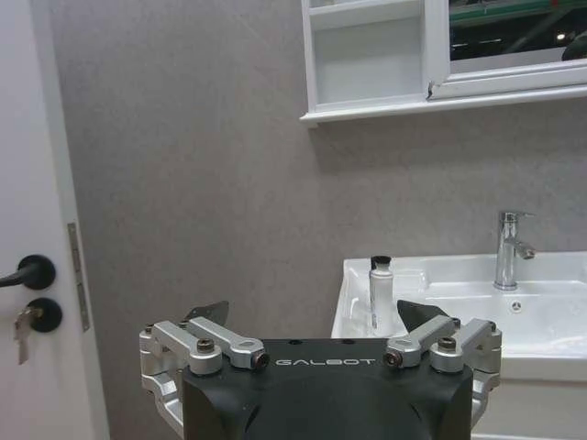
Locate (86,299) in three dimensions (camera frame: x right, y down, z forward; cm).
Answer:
(-32.9, 11.8, 57.0)

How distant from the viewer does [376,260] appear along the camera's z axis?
67.6 centimetres

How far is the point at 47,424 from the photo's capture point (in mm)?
558

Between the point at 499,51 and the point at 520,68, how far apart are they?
67 millimetres

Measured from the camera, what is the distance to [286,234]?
104.3 cm

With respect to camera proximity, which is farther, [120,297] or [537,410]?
[120,297]

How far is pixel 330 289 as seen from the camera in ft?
3.419

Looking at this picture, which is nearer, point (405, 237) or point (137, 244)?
point (405, 237)

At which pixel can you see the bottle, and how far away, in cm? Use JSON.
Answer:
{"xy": [382, 295], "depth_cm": 67.2}

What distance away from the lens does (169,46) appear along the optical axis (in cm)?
103.1

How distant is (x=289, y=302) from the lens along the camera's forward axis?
1068 mm

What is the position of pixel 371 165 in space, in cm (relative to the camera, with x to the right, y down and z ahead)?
(20.7, -16.1, 97.9)

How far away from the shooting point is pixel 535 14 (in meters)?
0.799

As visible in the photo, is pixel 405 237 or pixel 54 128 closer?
pixel 54 128

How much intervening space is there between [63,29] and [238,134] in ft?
2.055

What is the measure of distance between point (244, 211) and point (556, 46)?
854 millimetres

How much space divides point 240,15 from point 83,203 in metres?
0.735

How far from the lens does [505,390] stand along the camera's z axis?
0.541 metres
